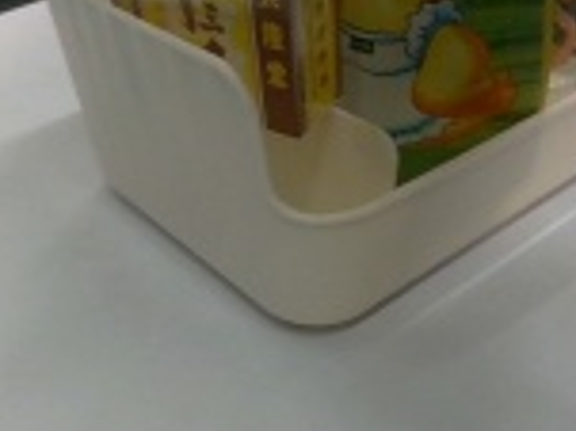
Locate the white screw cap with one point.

I can't answer that: there isn't a white screw cap in the photo.

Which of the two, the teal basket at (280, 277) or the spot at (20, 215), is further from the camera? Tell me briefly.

There isn't a teal basket in this view.

